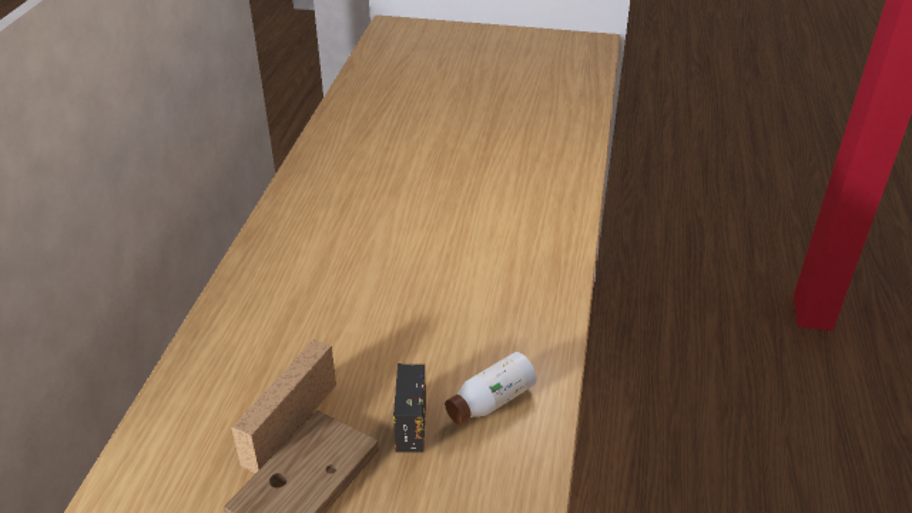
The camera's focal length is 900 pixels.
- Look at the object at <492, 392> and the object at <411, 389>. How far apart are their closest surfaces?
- 0.022 meters.
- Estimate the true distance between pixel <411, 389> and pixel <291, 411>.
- 0.131 meters.
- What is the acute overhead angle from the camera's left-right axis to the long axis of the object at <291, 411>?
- 63 deg.
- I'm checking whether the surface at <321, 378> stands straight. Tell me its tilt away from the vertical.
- 0 deg.
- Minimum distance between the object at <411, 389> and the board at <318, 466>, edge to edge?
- 0.018 meters.
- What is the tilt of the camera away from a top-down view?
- 51 deg.
